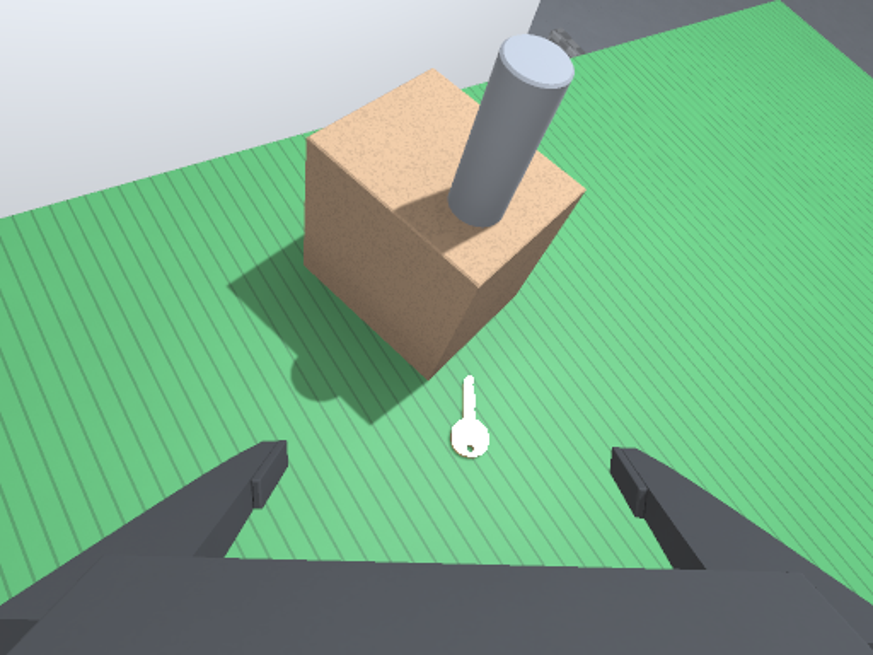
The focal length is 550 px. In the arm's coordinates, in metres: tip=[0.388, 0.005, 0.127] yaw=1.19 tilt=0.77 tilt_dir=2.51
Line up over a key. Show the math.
Key: pixel (469, 427)
Spot straight below the gripper: (392, 517)
Gap right in the picture ≈ 0.035 m
Gap up in the picture ≈ 0.045 m
Picture right, in the arm's axes = (cos(yaw), sin(yaw)) = (cos(1.19), sin(1.19)) = (0.372, 0.928)
Picture up, in the arm's axes = (-sin(yaw), cos(yaw)) = (-0.928, 0.372)
Move = gap right × picture right + gap up × picture up = 0.035 × (0.372, 0.928) + 0.045 × (-0.928, 0.372) = (-0.029, 0.049) m
New position = tip + move = (0.388, 0.005) + (-0.029, 0.049) = (0.359, 0.054) m
Distance to move = √((-0.029)² + 0.049²) = 0.057 m
Lined up before moving (within 0.02 m)? 0.057 ≥ 0.02, so no
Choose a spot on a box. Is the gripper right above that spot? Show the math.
Box: pixel (411, 227)
Spot straight below the gripper: (392, 517)
Gap right in the picture ≈ -0.014 m, ignoring height (the point only appears right of the landing spot because of the viewpoint)
Gap up in the picture ≈ 0.090 m
Picture right, in the arm's axes = (cos(yaw), sin(yaw)) = (cos(1.19), sin(1.19)) = (0.372, 0.928)
Picture up, in the arm's axes = (-sin(yaw), cos(yaw)) = (-0.928, 0.372)
Move = gap right × picture right + gap up × picture up = -0.014 × (0.372, 0.928) + 0.090 × (-0.928, 0.372) = (-0.089, 0.020) m
New position = tip + move = (0.388, 0.005) + (-0.089, 0.020) = (0.299, 0.025) m
Distance to move = √((-0.089)² + 0.020²) = 0.091 m
Lined up (within 0.02 m)? 0.091 ≥ 0.02, so no
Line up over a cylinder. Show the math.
Cylinder: pixel (508, 127)
Spot straight below the gripper: (392, 517)
Gap right in the picture ≈ 0.008 m
Gap up in the picture ≈ 0.095 m
Picture right, in the arm's axes = (cos(yaw), sin(yaw)) = (cos(1.19), sin(1.19)) = (0.372, 0.928)
Picture up, in the arm's axes = (-sin(yaw), cos(yaw)) = (-0.928, 0.372)
Move = gap right × picture right + gap up × picture up = 0.008 × (0.372, 0.928) + 0.095 × (-0.928, 0.372) = (-0.085, 0.043) m
New position = tip + move = (0.388, 0.005) + (-0.085, 0.043) = (0.303, 0.048) m
Distance to move = √((-0.085)² + 0.043²) = 0.095 m
Lined up before moving (within 0.02 m)? 0.095 ≥ 0.02, so no
